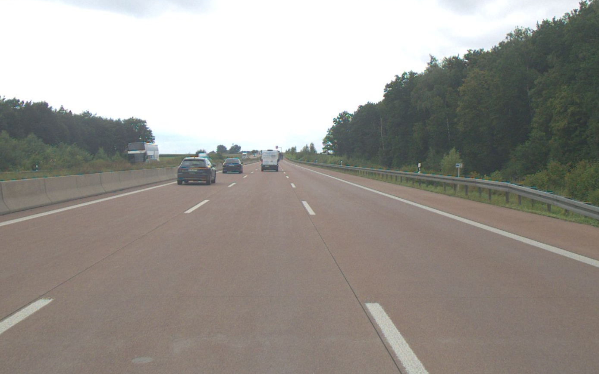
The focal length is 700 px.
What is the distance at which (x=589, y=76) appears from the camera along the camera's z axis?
2759 inches

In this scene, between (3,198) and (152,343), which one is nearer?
(152,343)

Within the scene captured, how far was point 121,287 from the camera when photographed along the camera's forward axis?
27.6ft

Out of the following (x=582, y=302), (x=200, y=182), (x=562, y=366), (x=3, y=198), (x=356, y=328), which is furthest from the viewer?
(x=200, y=182)

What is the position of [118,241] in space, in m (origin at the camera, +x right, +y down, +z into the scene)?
(-3.32, 0.95, 12.91)

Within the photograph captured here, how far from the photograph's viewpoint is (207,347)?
5.76 metres

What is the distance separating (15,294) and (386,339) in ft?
14.2

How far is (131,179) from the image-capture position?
35.0 m

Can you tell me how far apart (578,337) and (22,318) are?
512 cm

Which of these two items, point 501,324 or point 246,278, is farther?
point 246,278

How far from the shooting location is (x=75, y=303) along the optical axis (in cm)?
741

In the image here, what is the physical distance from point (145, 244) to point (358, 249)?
3740 millimetres

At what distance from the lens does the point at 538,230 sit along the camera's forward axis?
1534 cm

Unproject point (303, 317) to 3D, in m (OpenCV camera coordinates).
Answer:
(0.04, 1.21, 6.83)

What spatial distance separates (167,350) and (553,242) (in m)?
9.59

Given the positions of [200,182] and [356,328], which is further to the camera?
[200,182]

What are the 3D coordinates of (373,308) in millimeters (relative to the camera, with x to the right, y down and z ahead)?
(765, 1196, 7232)

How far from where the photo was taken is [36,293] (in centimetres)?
795

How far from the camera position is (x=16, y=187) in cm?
1954

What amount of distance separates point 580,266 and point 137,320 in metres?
6.63

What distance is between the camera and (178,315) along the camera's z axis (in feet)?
22.7

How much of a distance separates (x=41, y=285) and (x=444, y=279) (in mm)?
4987

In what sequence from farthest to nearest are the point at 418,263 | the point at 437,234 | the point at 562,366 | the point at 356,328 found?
the point at 437,234
the point at 418,263
the point at 356,328
the point at 562,366
